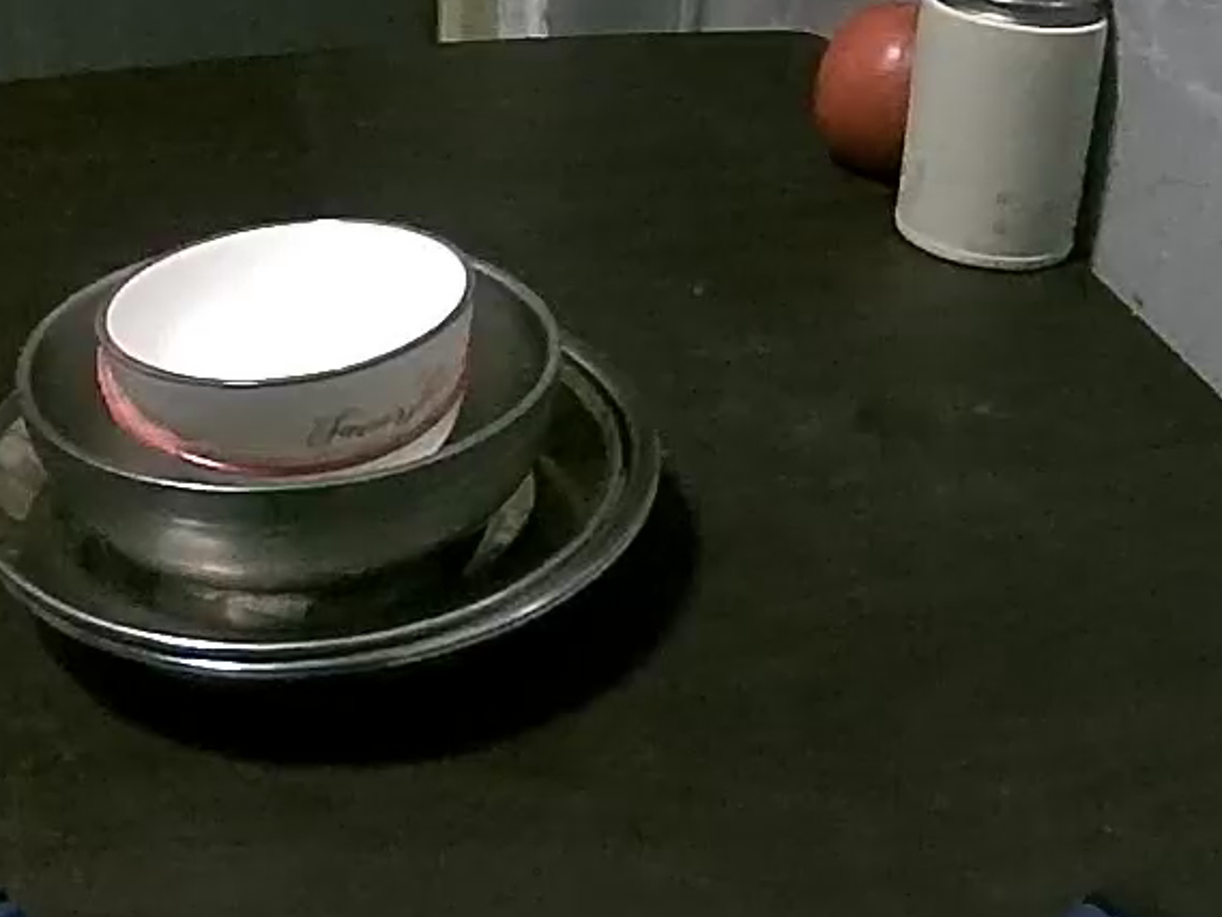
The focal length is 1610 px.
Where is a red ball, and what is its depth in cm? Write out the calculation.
Pixel: (864, 84)
Edges: (852, 170), (870, 6)
Apparent span = √((870 - 852)² + (170 - 6)²) = 165 px
Physical span ≈ 6.4 cm
Depth = focal length · physical span / apparent span = 1610 · 6.4 / 165 = 62.4 cm
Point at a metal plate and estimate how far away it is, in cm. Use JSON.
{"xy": [312, 610], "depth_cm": 34.0}
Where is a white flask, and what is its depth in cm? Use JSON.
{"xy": [1004, 132], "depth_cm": 51.8}
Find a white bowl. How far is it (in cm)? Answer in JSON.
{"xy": [291, 346], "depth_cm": 34.2}
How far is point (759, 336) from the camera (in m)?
0.497
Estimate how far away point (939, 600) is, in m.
0.388
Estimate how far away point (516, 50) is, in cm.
72.7
